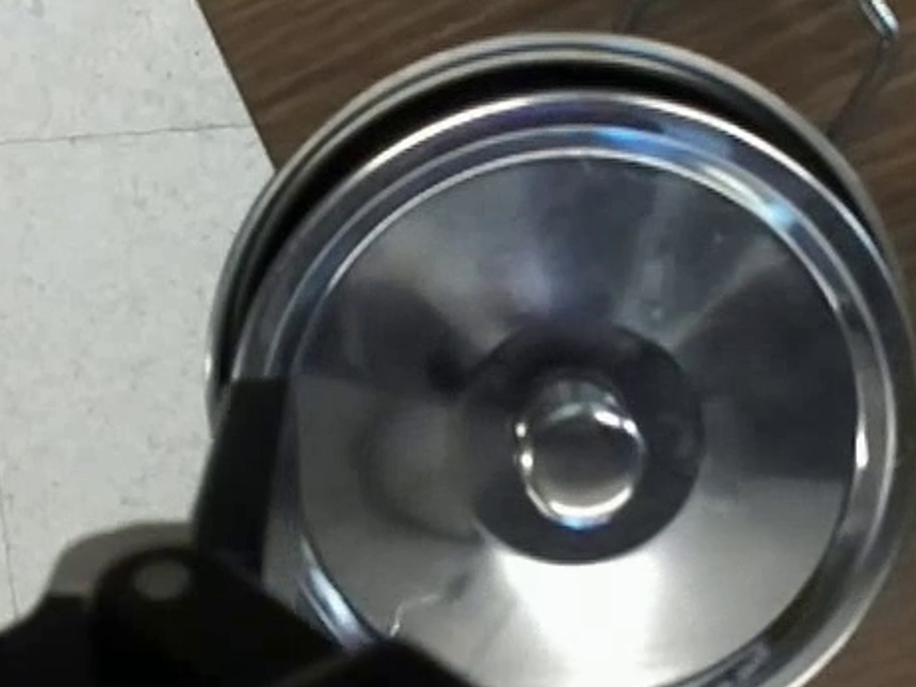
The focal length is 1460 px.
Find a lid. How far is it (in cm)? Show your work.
Location: (581, 330)
Edge pixels: (277, 254), (890, 546)
Span in the image = √((890 - 277)² + (546 - 254)²) = 679 px
Real span ≈ 8.2 cm
Distance = focal length · real span / span in the image = 1460 · 8.2 / 679 = 17.6 cm
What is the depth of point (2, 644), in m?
0.114
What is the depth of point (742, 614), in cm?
17.9
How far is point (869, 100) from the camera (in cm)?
22.8
